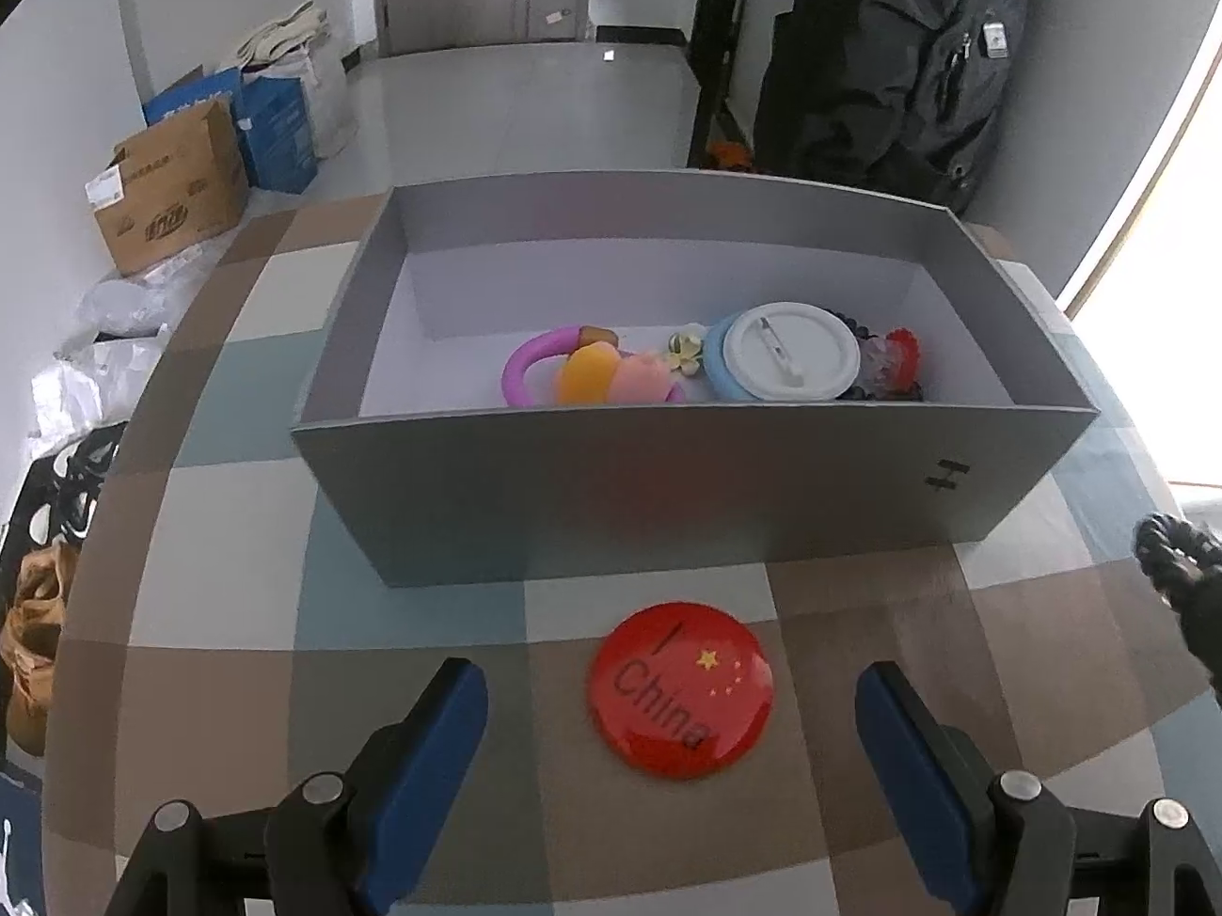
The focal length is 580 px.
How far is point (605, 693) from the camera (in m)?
0.126
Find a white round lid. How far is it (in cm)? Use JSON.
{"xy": [792, 348], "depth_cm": 16.9}
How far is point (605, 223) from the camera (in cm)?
15.9
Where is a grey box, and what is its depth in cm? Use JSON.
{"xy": [688, 492], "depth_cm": 12.0}
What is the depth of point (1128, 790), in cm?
12.5
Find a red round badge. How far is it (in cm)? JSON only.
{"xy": [679, 702], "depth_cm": 12.5}
